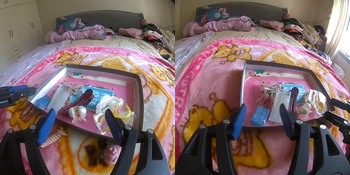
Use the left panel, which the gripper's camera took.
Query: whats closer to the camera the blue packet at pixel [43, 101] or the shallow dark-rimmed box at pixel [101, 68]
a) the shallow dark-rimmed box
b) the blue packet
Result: b
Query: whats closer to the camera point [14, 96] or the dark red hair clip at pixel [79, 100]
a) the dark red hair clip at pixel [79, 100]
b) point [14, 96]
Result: b
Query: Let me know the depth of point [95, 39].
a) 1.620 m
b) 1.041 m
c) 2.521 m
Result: b
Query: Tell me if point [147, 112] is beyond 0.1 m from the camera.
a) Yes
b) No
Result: a
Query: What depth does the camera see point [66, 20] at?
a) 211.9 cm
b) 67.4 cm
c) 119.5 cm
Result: c
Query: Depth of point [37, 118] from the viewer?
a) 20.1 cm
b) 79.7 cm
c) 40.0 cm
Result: a
